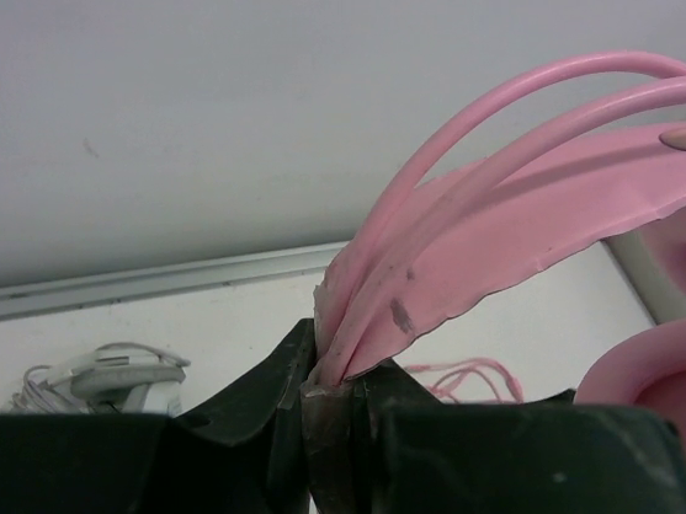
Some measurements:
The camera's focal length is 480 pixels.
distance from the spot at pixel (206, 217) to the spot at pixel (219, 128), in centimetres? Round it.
About 16 cm
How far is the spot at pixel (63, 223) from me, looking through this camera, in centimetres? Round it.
About 60 cm
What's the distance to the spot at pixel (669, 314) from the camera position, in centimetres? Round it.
About 87 cm
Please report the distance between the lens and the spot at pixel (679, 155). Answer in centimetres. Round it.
About 10 cm
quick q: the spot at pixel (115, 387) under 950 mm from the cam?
Yes
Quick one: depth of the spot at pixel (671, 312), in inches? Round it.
About 34 in
